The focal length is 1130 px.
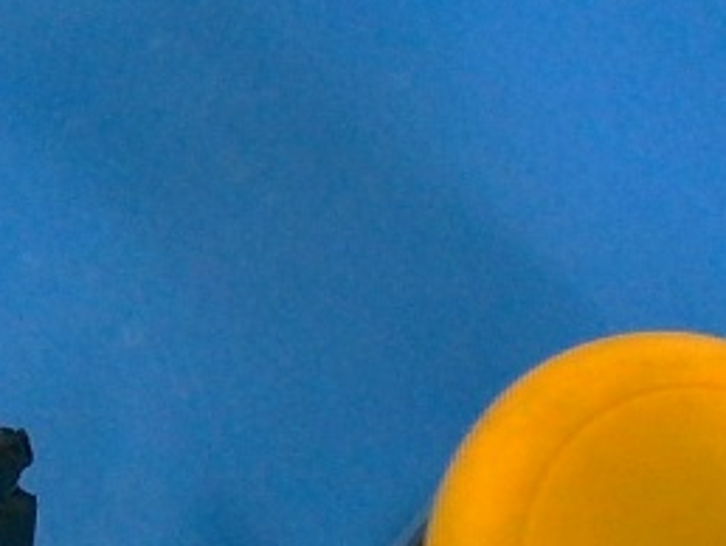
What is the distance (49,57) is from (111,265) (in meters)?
0.033

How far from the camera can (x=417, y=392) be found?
0.504 feet

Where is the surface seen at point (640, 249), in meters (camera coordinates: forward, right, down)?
(0.168, 0.042, -0.003)

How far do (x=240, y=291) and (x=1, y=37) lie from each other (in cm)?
5.1

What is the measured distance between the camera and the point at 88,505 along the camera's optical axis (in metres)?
0.141

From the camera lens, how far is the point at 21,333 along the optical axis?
14.7cm

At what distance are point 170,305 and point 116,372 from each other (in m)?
0.011

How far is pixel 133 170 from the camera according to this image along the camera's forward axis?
158 mm

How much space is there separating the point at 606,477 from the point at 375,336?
8.0 centimetres

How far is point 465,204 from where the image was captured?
0.165 metres

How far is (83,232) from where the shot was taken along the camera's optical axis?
0.153m

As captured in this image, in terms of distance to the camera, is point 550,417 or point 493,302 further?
point 493,302

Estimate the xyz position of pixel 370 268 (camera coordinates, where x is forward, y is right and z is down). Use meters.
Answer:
(0.159, 0.001, 0.000)

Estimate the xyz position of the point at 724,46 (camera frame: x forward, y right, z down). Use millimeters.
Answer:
(184, 60, -38)

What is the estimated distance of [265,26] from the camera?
0.170 meters

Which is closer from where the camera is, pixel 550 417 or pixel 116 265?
pixel 550 417

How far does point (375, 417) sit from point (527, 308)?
2.8 cm

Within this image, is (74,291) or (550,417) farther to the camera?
(74,291)

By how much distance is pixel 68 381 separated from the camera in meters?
0.146

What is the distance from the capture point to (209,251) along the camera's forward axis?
0.155 meters

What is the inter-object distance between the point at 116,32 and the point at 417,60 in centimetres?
4.5
